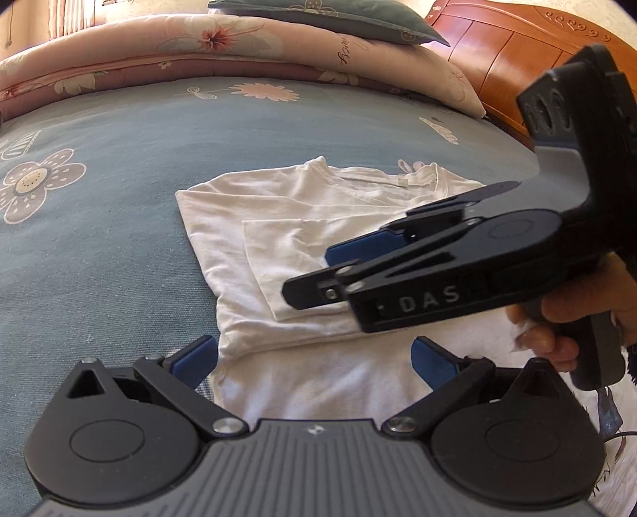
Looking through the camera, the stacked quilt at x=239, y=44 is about 54.3 centimetres away.
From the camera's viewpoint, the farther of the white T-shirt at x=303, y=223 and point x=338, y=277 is the white T-shirt at x=303, y=223.
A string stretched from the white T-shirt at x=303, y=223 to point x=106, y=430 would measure 21.3 centimetres.
